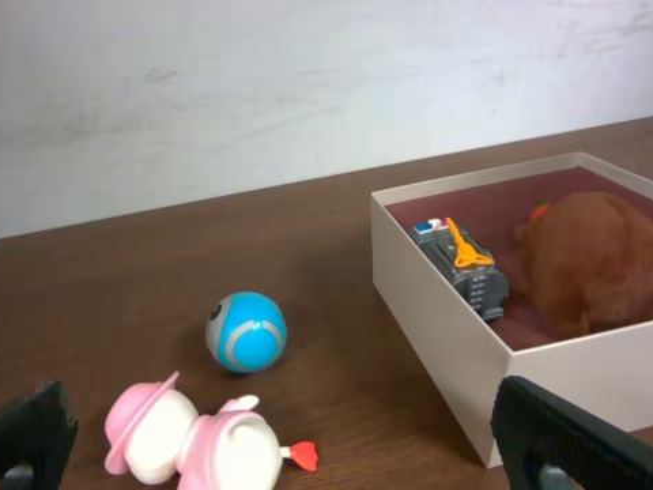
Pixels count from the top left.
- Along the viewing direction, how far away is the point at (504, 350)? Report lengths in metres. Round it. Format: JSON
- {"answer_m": 0.21}
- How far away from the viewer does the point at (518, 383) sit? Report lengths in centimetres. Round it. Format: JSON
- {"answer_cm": 9}
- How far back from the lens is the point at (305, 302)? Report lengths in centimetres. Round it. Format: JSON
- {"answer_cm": 40}
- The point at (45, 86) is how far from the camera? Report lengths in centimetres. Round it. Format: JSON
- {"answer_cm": 50}
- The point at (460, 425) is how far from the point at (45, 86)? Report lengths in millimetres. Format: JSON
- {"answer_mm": 563}
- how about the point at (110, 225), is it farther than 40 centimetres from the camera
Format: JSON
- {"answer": true}
